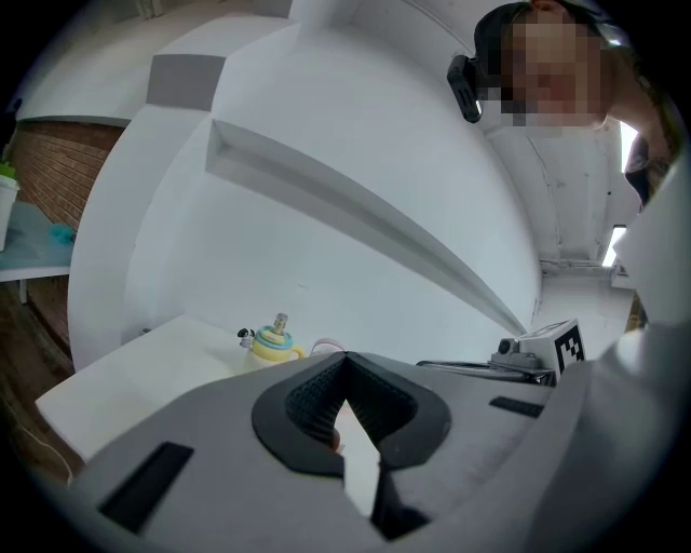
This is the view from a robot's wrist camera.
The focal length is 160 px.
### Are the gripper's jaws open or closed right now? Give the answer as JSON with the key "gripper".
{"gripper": "open"}

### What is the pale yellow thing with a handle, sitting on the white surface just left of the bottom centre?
A yellow teapot or cup with a blue rim

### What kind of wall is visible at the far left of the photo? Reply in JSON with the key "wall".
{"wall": "brick"}

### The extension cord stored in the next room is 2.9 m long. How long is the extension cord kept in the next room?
The extension cord is 2.9 m long.

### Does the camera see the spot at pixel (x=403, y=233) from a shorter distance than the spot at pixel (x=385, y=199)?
No.

